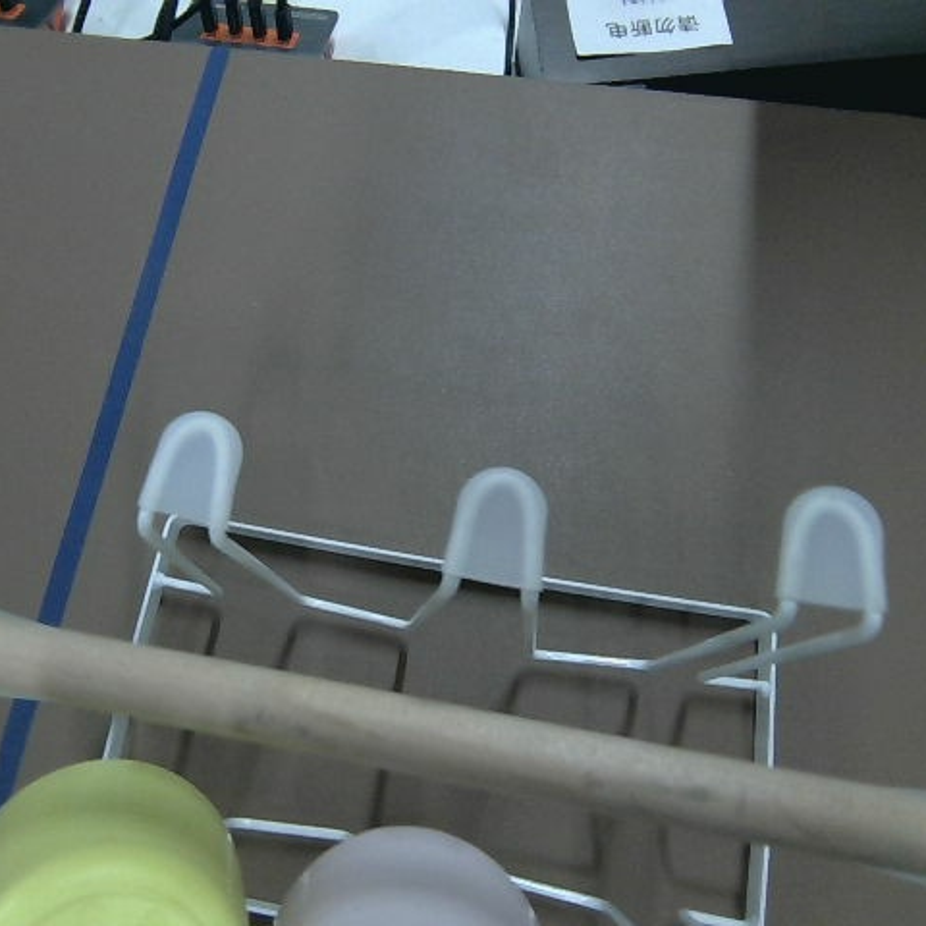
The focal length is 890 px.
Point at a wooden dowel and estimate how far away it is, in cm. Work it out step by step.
Location: (890, 828)
Edge pixels: (431, 776), (445, 704)
Size in pixels = √((445 − 431)² + (776 − 704)²) = 73 px
True size ≈ 1.3 cm
Depth = focal length × true size / size in pixels = 890 × 1.3 / 73 = 15.8 cm
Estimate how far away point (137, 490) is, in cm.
36.2
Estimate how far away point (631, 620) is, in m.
0.34
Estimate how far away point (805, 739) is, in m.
0.32
